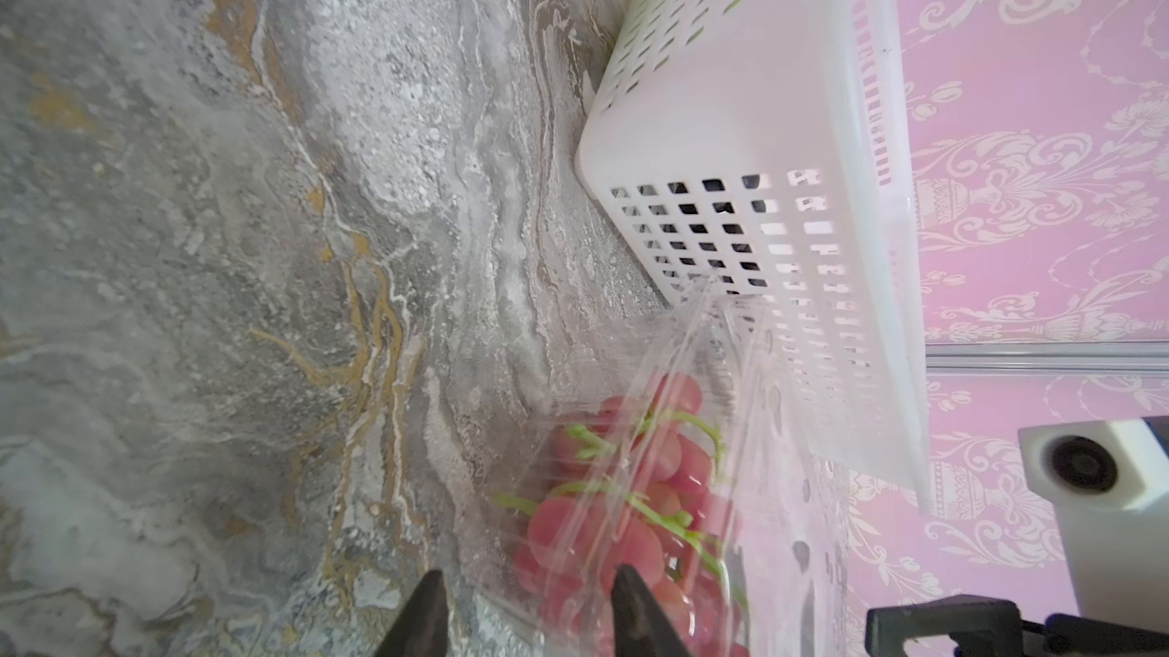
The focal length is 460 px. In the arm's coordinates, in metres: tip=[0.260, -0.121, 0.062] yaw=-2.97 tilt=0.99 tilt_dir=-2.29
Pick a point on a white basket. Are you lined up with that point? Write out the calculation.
White basket: pixel (747, 171)
Going straight down, the gripper lands at: (392, 532)
Offset right in the image ≈ 0.073 m
Offset up in the image ≈ 0.099 m
Image right, in the arm's axes = (cos(yaw), sin(yaw)) = (cos(-2.97), sin(-2.97)) = (-0.985, -0.171)
Image up, in the arm's axes = (-sin(yaw), cos(yaw)) = (0.171, -0.985)
Move = offset right × image right + offset up × image up = 0.073 × (-0.985, -0.171) + 0.099 × (0.171, -0.985) = (-0.055, -0.110) m
Goal = tip + move = (0.260, -0.121) + (-0.055, -0.110) = (0.205, -0.231) m
Length of the move = √((-0.055)² + (-0.110)²) = 0.123 m
Lined up (within 0.02 m)? 0.123 ≥ 0.02, so no
